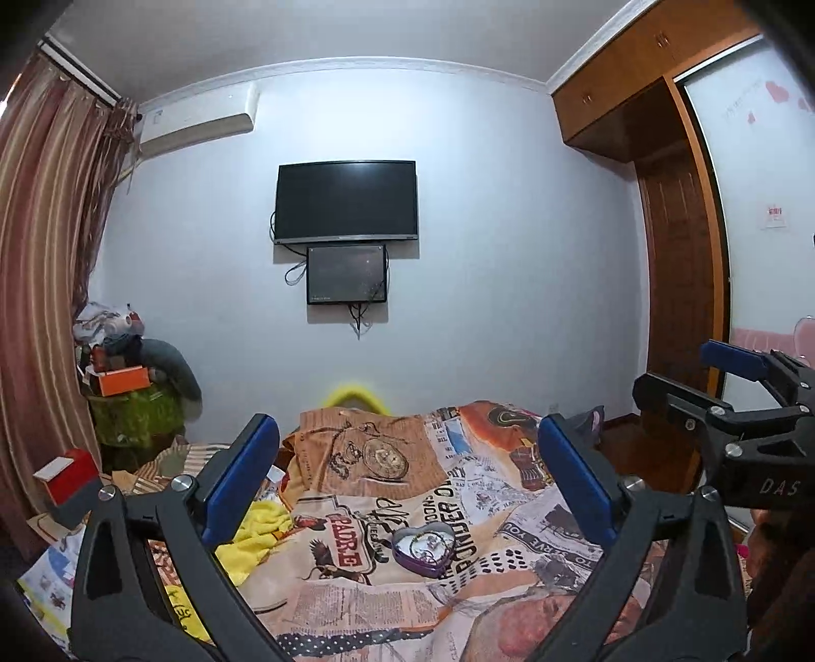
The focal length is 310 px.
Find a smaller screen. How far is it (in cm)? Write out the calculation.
Location: (345, 274)
Opposite edges: (305, 277), (387, 273)
Size in pixels = √((387 − 305)² + (277 − 273)²) = 82 px
Actual size ≈ 40.4 cm
Depth = focal length × actual size ÷ size in pixels = 310 × 40.4 ÷ 82 = 152.7 cm
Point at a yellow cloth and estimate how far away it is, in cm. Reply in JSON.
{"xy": [254, 533], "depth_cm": 45.2}
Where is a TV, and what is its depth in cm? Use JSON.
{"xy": [345, 202], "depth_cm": 145.3}
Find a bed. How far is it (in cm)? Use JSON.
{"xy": [509, 508], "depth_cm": 45.6}
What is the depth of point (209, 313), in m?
1.45
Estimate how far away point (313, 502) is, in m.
0.59
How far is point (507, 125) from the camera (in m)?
1.61
